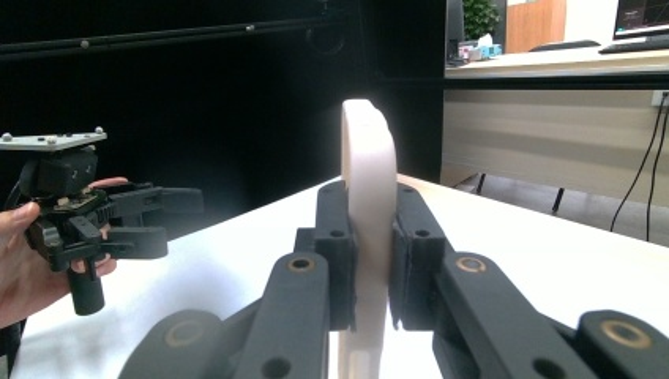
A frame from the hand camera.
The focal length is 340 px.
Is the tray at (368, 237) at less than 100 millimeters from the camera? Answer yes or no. yes
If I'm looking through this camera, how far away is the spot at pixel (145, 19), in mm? 1094 millimeters
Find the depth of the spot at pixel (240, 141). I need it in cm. 137.3 centimeters
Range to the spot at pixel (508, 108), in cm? 144.7 centimeters
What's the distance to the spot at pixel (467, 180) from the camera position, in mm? 2134 millimeters
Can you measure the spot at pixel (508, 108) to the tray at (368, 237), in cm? 159.1 centimeters
